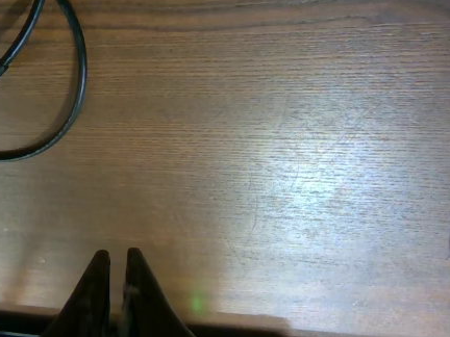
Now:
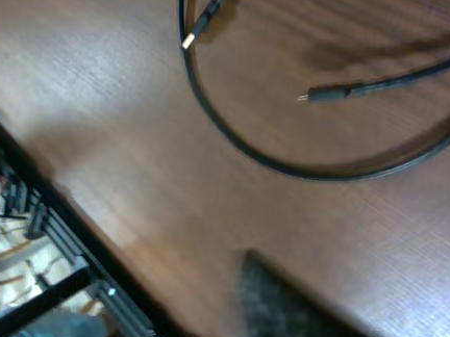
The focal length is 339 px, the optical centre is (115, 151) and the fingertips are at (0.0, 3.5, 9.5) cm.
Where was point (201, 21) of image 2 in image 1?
out of view
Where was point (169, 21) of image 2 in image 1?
out of view
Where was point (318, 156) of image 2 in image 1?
[37, 126]
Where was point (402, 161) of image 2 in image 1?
[78, 93]
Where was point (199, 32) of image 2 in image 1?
out of view
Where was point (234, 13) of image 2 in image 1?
out of view
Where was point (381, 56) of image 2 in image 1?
[5, 30]
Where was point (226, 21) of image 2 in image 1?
out of view
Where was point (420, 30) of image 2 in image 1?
out of view
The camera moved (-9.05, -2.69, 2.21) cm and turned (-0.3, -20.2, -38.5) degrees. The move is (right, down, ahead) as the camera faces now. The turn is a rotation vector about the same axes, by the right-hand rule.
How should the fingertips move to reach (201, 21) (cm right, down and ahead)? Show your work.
Match in image 1: out of view, so can't triangulate
Depth by eye ≈ 25.4 cm
Right of the camera = (x - centre x) · depth / focal length = (201 - 115) · 25.4 / 339 = 6.4 cm
Down from the camera = (y - centre y) · depth / focal length = (21 - 151) · 25.4 / 339 = -9.7 cm
From the fingertips = (right, down, depth) - fingertips = (6.4, -9.7, 25.4) - (0.0, 3.5, 9.5) = (6.4, -13.2, 15.9) cm
Would the fingertips close on that exact spot? no
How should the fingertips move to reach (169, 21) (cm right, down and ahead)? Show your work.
Match in image 1: out of view, so can't triangulate
Depth by eye ≈ 29.1 cm
Right of the camera = (x - centre x) · depth / focal length = (169 - 115) · 29.1 / 339 = 4.6 cm
Down from the camera = (y - centre y) · depth / focal length = (21 - 151) · 29.1 / 339 = -11.2 cm
From the fingertips = (right, down, depth) - fingertips = (4.6, -11.2, 29.1) - (0.0, 3.5, 9.5) = (4.6, -14.7, 19.6) cm
Would the fingertips close on that exact spot? no
